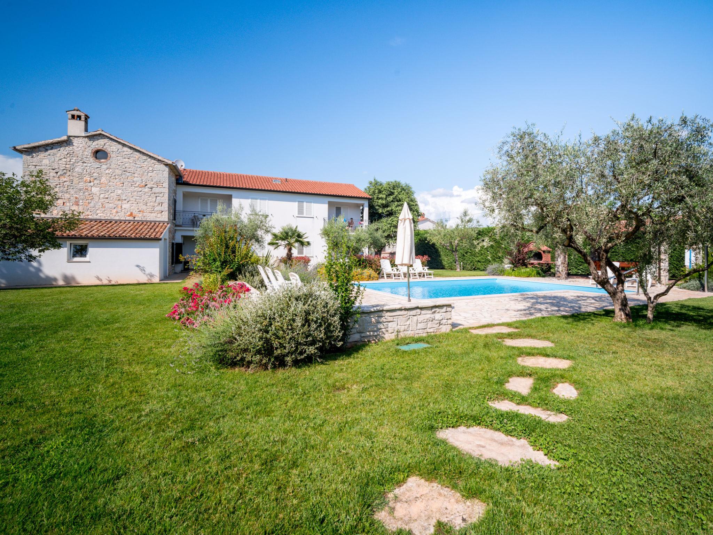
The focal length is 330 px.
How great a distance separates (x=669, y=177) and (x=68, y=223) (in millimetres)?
15817

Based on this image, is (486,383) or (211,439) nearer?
(211,439)

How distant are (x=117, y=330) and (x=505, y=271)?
22066 mm

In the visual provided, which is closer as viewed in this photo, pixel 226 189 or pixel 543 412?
pixel 543 412

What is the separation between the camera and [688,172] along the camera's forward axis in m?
6.41

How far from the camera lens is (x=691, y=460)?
8.35 ft

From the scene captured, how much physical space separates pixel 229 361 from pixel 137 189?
2045cm

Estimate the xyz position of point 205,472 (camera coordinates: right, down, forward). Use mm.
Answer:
(-1115, 1510, 2426)

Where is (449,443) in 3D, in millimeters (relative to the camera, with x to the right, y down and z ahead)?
(803, 1524, 2850)

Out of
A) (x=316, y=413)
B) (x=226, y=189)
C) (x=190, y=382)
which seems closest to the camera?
(x=316, y=413)

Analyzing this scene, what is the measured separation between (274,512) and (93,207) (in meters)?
23.9

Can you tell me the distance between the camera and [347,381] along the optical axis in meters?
4.25

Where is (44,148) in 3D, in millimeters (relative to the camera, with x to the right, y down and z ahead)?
(-17961, -6822, 18938)

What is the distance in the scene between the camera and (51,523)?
1.93 meters

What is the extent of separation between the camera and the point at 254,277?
10.5 m

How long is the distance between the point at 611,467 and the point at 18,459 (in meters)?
4.51

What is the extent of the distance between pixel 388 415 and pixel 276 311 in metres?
2.27

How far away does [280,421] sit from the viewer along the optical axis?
10.4ft

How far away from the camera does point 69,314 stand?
8344 mm

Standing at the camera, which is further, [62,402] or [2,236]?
[2,236]

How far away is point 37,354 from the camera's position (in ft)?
16.7

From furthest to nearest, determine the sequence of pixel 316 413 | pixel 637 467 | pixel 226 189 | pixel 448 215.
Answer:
pixel 448 215 → pixel 226 189 → pixel 316 413 → pixel 637 467

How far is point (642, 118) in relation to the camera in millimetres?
6719
